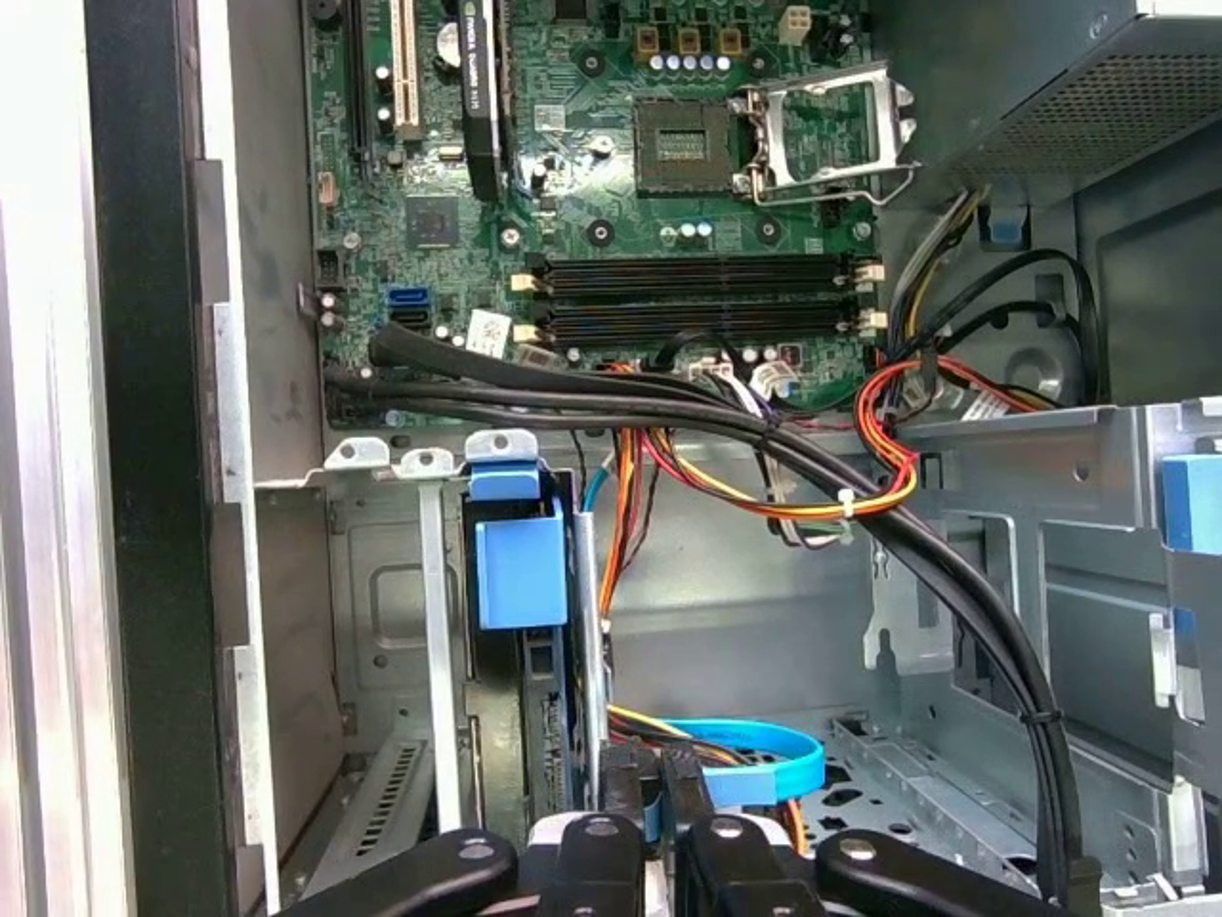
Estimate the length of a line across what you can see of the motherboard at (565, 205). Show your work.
Physical size ≈ 24.4 cm
Endpoints: (314, 205), (871, 205)
Size in the image = 871 - 314 = 557 px
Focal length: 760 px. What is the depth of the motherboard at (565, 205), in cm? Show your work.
Distance from the camera = focal length * physical size / size in the image = 760 * 24.4 / 557 = 33.3 cm
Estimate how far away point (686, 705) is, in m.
0.349
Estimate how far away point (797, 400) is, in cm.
33.8
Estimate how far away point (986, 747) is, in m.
0.284
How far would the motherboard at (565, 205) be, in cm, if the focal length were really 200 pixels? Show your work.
Distance from the camera = focal length * physical size / size in the image = 200 * 24.4 / 557 = 8.8 cm
